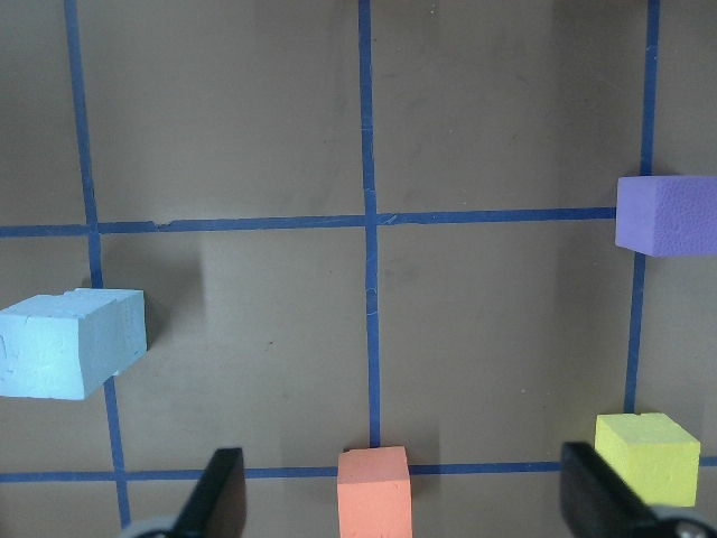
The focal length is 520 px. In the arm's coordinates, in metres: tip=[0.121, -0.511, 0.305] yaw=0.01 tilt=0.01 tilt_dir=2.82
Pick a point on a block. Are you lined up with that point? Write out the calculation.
Block: pixel (65, 342)
Spot straight below the gripper: (378, 296)
Gap right in the picture ≈ -0.220 m
Gap up in the picture ≈ -0.009 m
Picture right, in the arm's axes = (cos(yaw), sin(yaw)) = (cos(0.01), sin(0.01)) = (1.000, 0.010)
Picture up, in the arm's axes = (-sin(yaw), cos(yaw)) = (-0.010, 1.000)
Move = gap right · picture right + gap up · picture up = -0.220 · (1.000, 0.010) + (-0.009) · (-0.010, 1.000) = (-0.220, -0.011) m
Target = tip + move = (0.121, -0.511) + (-0.220, -0.011) = (-0.099, -0.522) m
Length of the move = √((-0.220)² + (-0.011)²) = 0.220 m
Lined up (within 0.02 m)? 0.220 ≥ 0.02, so no
